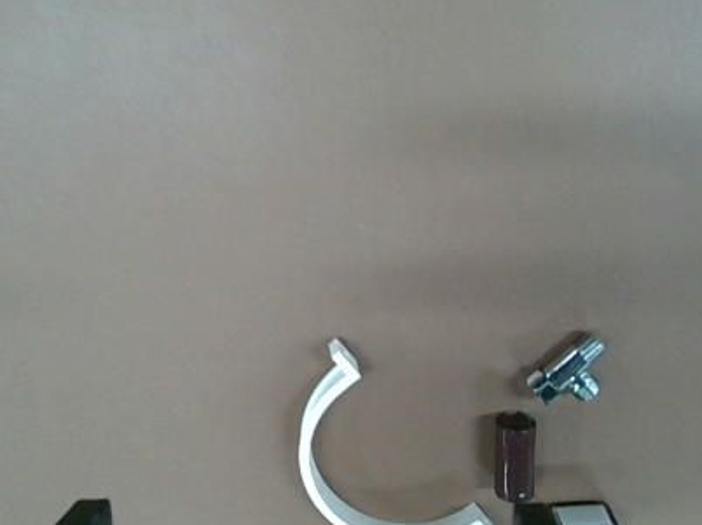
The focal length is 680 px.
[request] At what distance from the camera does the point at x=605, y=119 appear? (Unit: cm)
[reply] 44.7
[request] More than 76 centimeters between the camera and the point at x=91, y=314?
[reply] no
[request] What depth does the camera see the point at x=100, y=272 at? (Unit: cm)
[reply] 46.9
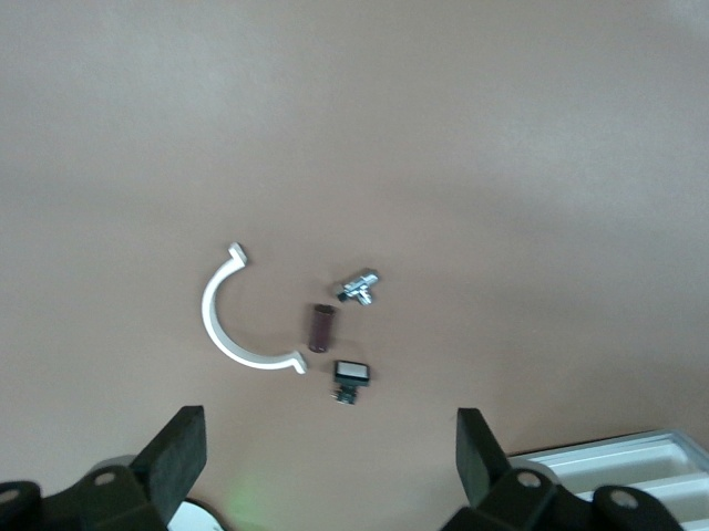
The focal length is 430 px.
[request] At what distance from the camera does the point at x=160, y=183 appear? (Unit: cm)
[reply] 53.5
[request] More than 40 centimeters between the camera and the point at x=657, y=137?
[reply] yes
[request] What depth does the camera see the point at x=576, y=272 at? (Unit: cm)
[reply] 58.5
